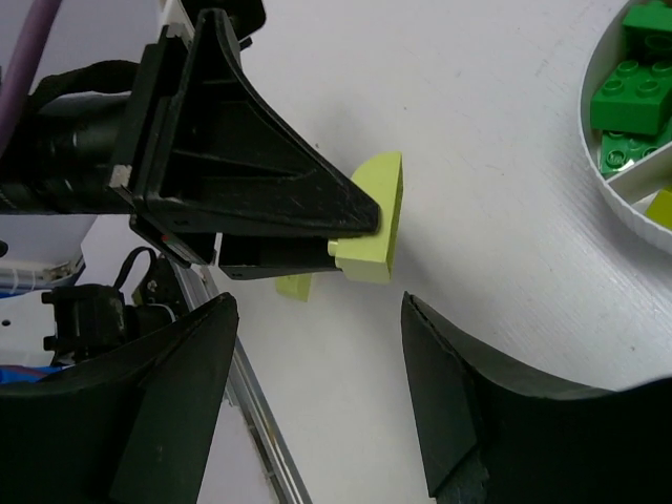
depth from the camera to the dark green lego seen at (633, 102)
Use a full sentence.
The dark green lego seen at (633, 102) sits 20.4 centimetres from the camera.

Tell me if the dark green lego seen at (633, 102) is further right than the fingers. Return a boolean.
true

